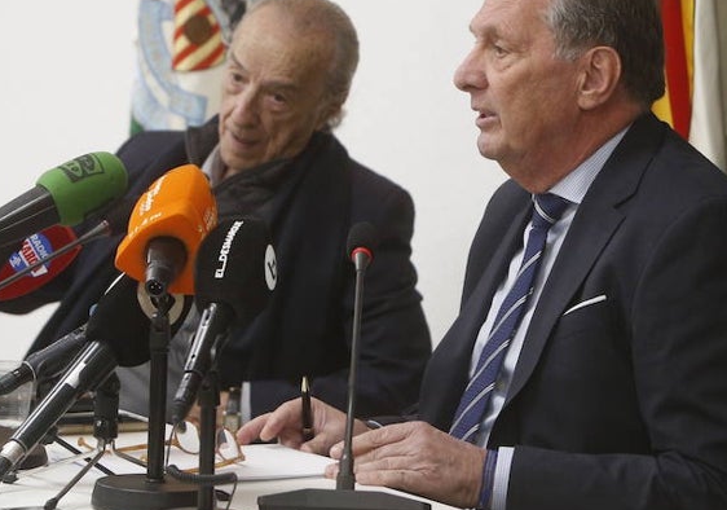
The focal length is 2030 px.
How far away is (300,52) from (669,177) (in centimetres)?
109

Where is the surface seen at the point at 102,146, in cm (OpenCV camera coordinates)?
(-68, -28, 535)

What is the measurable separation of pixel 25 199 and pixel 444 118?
1619mm

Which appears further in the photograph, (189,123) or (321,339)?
(189,123)

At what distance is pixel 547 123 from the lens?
9.82 ft

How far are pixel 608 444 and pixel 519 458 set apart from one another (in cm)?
20

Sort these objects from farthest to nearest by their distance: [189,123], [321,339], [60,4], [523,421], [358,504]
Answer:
[60,4] > [189,123] > [321,339] > [523,421] > [358,504]

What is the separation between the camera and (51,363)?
9.21 ft

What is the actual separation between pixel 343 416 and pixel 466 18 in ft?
4.09

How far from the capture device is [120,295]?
8.35 ft

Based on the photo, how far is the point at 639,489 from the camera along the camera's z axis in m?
2.69

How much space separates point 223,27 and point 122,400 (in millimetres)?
1102

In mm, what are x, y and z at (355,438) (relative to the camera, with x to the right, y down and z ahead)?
(-11, 249, 2785)

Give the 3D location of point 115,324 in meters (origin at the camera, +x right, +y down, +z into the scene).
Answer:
(-0.30, 0.08, 2.54)

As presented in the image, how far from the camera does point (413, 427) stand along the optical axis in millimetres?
2714

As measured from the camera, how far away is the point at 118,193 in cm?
268

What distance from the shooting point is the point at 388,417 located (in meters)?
3.34

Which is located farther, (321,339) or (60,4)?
(60,4)

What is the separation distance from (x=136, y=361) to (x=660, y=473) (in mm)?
706

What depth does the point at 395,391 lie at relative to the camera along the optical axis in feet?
12.1

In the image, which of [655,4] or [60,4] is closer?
[655,4]

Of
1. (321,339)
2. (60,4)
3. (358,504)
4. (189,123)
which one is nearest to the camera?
(358,504)

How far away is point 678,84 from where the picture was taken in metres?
3.60
